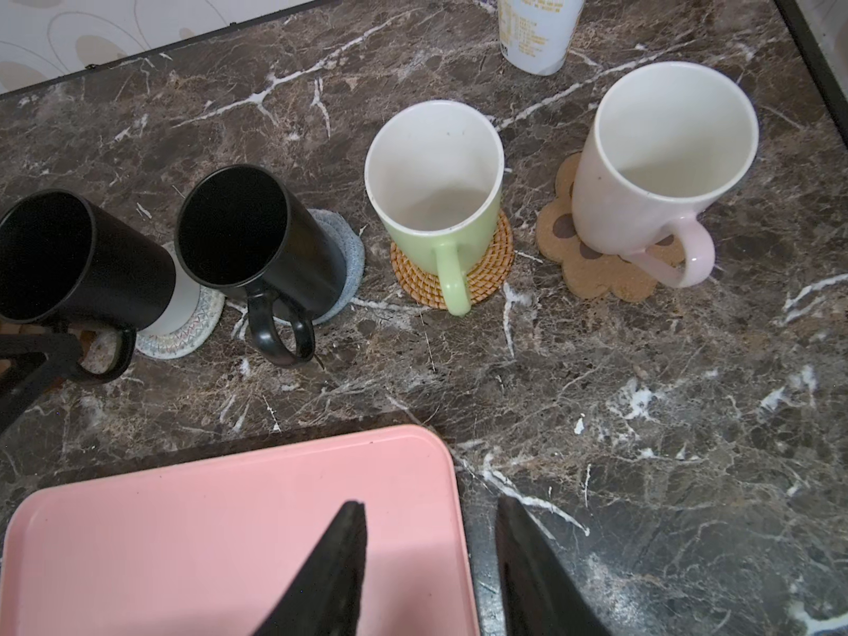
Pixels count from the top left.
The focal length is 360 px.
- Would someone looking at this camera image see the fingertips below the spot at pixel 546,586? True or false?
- False.
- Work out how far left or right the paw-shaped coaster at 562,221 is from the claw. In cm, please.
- About 10.7 centimeters to the right.
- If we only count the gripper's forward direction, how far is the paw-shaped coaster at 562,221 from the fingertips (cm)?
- The paw-shaped coaster at 562,221 is 23.8 centimeters ahead.
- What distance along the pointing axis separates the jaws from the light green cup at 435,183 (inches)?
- 8.9 inches along the approach axis.
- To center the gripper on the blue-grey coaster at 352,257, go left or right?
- That's left.
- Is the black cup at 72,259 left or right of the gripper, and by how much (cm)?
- It comes to 29.1 centimeters to the left.
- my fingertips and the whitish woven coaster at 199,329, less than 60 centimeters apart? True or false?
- True
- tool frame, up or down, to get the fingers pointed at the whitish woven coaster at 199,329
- Shift down.
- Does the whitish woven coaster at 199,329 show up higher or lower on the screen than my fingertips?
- The whitish woven coaster at 199,329 is higher in the camera image.
